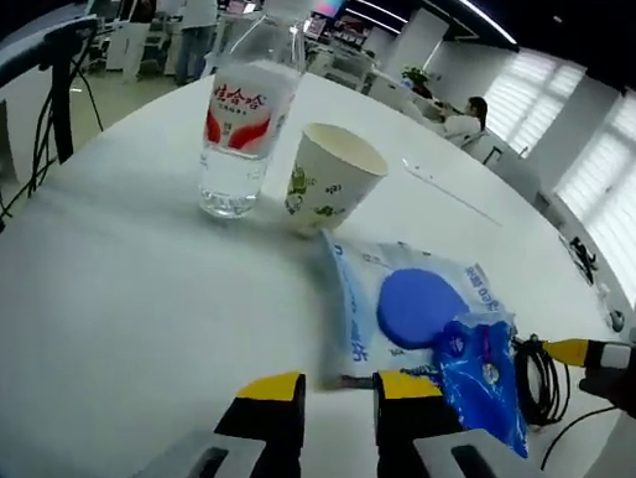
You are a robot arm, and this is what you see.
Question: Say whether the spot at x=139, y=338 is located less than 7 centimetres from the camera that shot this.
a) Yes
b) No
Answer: b

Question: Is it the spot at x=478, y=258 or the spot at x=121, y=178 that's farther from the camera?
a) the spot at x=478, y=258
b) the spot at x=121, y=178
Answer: a

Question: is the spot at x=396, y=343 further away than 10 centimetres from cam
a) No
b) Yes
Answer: b

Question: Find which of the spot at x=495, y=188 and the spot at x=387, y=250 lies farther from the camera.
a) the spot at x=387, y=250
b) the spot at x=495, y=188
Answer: b

